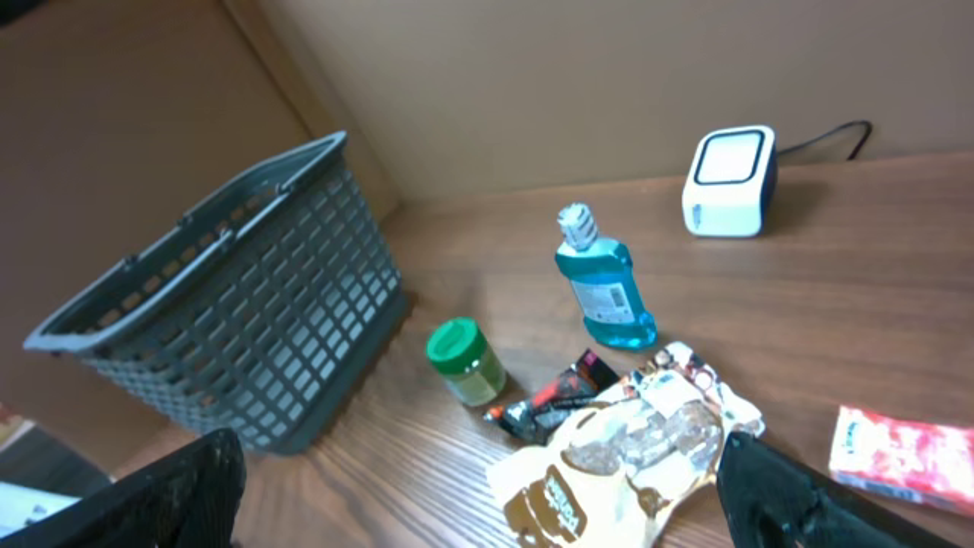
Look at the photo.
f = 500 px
Query: which way from the white label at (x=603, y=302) is the gripper in the image, left or right?
Result: left
Query: is the robot's gripper to the right of the small packet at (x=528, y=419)?
Result: no
Query: In this photo, which way must the white label travel vertically to reach the small packet: up or down?
Result: down
